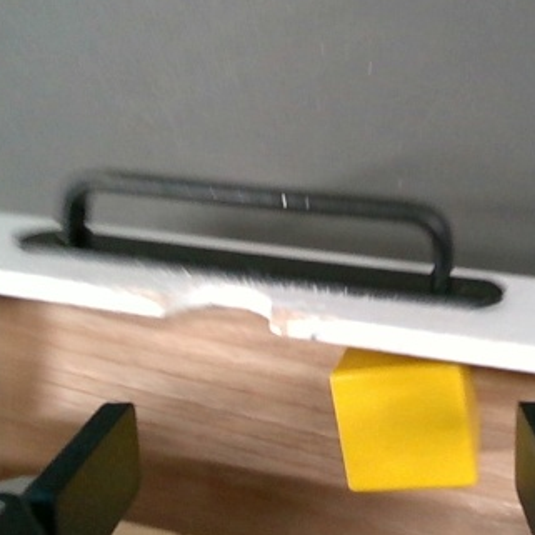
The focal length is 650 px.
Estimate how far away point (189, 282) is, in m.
0.252
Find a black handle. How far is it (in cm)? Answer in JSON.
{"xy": [115, 182], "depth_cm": 27.3}
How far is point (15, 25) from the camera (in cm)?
42.3
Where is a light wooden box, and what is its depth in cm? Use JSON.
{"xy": [9, 340], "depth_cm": 32.5}
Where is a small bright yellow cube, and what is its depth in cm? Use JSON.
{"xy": [405, 410], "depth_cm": 24.6}
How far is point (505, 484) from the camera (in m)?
0.294
